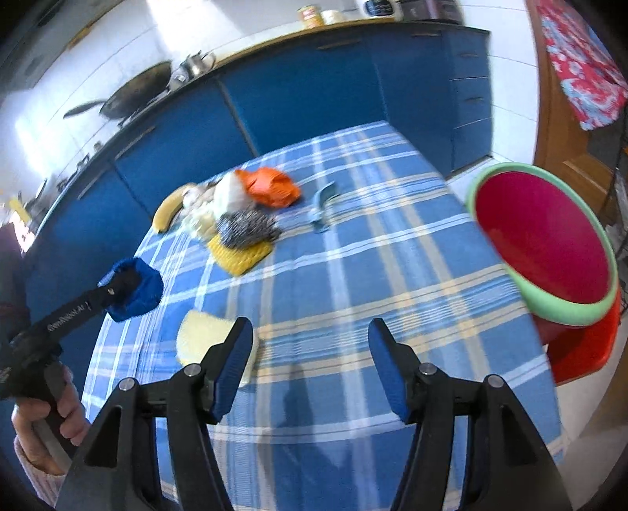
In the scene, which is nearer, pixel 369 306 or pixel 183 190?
pixel 369 306

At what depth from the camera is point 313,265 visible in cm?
22.6

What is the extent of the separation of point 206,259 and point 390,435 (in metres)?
0.28

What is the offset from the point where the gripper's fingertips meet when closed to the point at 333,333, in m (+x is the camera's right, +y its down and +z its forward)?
(0.014, 0.018, 0.046)

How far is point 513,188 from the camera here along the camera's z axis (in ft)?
0.84

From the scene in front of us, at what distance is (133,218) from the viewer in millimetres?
594

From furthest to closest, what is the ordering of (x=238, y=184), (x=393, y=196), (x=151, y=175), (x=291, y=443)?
(x=151, y=175)
(x=238, y=184)
(x=393, y=196)
(x=291, y=443)

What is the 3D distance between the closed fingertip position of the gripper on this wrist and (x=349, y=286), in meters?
0.08

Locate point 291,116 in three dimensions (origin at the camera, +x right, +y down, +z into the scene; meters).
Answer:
(-0.061, -0.421, 0.614)

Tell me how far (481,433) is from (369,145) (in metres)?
0.40

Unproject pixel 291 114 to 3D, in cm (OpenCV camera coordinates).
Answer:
(-6.2, -42.4, 61.0)

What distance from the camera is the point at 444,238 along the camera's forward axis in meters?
0.20

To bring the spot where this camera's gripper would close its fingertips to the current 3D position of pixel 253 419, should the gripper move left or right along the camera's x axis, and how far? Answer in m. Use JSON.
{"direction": "left", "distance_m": 0.045}

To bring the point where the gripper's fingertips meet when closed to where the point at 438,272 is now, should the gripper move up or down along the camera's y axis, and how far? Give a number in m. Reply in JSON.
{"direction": "up", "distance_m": 0.026}

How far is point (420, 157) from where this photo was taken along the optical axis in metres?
0.29

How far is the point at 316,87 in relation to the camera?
579 mm

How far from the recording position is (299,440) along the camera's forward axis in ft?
0.42

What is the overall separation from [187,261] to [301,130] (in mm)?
544

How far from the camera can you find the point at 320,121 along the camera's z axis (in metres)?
0.65

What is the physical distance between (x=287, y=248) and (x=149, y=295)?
0.478ft

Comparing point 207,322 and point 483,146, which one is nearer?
point 207,322

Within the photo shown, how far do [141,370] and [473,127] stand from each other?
143.9 cm

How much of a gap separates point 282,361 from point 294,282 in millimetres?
74

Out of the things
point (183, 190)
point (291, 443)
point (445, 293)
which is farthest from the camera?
point (183, 190)

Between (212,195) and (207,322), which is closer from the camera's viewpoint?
(207,322)

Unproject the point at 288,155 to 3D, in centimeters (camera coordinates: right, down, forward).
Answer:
(-4.5, -19.6, 42.2)

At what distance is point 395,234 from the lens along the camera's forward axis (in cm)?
21.8
